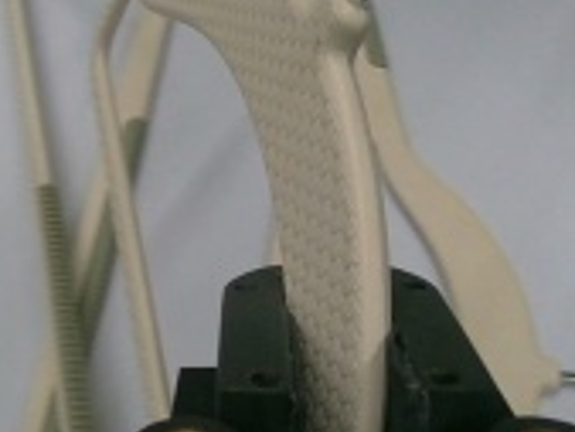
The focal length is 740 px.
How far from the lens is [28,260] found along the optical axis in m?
0.209

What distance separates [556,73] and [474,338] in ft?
0.323

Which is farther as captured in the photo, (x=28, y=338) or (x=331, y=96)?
(x=28, y=338)

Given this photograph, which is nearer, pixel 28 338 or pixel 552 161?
pixel 28 338

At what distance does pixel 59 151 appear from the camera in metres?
0.231

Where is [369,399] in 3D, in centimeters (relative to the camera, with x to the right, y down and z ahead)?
(0.9, 2.1, 8.3)

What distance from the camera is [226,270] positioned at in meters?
0.204

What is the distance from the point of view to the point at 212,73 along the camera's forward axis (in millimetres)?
246

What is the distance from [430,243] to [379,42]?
0.250ft

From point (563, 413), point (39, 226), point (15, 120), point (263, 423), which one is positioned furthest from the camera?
point (15, 120)

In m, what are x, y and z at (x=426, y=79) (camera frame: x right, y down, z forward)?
(0.043, -0.042, 0.239)

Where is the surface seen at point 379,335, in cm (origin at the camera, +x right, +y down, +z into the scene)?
(1.0, 1.4, 8.4)

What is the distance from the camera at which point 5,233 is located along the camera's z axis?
0.703 feet

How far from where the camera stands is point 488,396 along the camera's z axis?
75mm

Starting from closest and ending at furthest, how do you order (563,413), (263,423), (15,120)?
(263,423)
(563,413)
(15,120)

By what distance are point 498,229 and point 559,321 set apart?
0.100 ft

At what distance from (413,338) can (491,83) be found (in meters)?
0.169

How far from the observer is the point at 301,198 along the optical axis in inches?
3.62

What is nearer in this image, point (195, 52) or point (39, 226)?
point (39, 226)

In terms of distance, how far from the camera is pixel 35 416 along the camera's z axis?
0.179 metres

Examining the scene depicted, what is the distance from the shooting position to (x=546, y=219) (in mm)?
208

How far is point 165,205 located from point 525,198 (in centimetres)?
10.3
